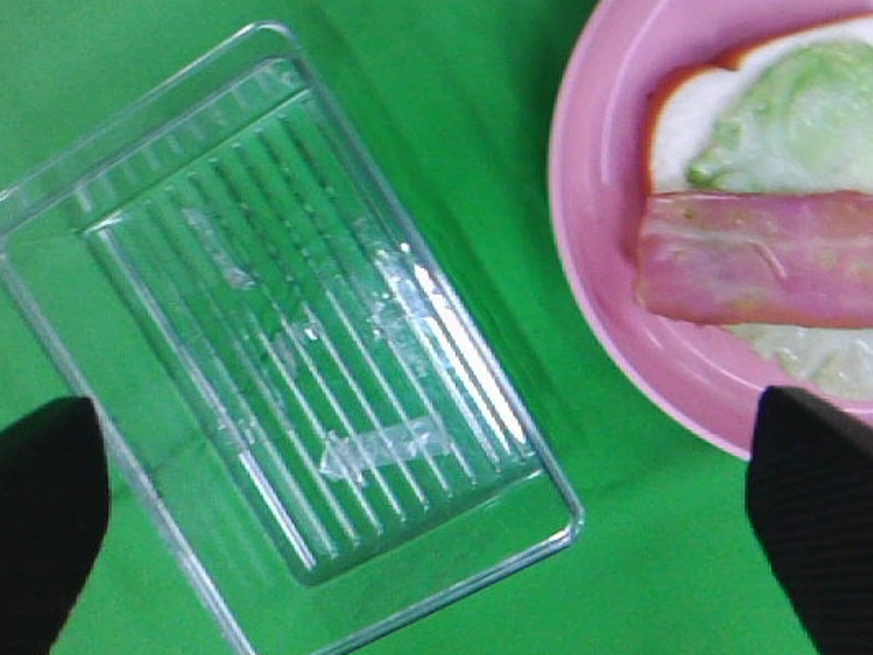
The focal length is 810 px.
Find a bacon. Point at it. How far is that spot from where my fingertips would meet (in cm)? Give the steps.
Where the fingertips would meet: at (425, 449), depth ≈ 12.1 cm
Bacon: at (829, 259), depth ≈ 26.7 cm
Ahead = object depth − fingertip depth = 26.7 − 12.1 = 14.6 cm
Right of the fingertips ≈ 13.2 cm
Down from the fingertips ≈ -2.4 cm
Distance = √(ahead² + right² + down²) = √(14.6² + 13.2² + (-2.4)²) = 19.8 cm
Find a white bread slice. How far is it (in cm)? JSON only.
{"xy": [686, 114], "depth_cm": 26.9}
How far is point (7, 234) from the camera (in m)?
0.29
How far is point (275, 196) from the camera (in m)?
0.32
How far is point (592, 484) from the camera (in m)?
0.31
